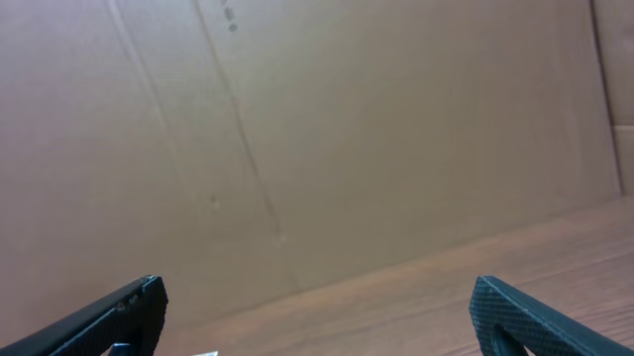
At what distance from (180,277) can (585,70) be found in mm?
873

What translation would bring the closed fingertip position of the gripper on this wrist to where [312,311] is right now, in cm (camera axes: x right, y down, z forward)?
(-0.3, 21.2, 49.2)

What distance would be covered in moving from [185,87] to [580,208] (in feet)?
2.601

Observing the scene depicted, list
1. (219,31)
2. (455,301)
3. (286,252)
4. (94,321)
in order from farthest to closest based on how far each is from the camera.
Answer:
(286,252) → (219,31) → (455,301) → (94,321)

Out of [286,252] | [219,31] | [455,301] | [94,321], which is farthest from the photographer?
[286,252]

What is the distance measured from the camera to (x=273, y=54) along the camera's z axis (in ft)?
1.907

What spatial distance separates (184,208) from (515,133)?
653 mm

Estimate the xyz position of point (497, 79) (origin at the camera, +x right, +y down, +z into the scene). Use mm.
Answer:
(338, -179, 586)

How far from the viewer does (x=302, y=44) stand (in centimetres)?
57.8

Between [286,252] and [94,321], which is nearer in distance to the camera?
[94,321]

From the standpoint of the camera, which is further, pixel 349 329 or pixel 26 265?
pixel 26 265

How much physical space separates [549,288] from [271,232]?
0.459m

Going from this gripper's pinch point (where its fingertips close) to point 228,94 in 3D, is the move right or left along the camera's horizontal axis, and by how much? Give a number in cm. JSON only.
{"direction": "left", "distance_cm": 15.9}

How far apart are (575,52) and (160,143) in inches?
30.83

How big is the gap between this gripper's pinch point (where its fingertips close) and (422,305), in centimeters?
47.2

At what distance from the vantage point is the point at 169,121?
1.981 ft

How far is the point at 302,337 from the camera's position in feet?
1.714

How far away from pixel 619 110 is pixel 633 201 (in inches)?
6.67

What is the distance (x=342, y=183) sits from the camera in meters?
0.622

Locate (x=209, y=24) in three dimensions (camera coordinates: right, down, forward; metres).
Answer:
(-0.187, -0.274, 0.572)

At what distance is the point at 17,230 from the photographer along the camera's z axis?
2.115ft

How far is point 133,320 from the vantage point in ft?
0.261

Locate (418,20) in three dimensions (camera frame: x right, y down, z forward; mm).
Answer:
(186, -279, 569)

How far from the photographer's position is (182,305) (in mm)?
670

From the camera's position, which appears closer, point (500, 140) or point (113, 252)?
point (500, 140)

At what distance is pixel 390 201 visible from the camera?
628 mm

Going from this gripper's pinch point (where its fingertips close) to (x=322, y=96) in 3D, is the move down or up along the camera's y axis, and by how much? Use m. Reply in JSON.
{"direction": "up", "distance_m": 0.183}
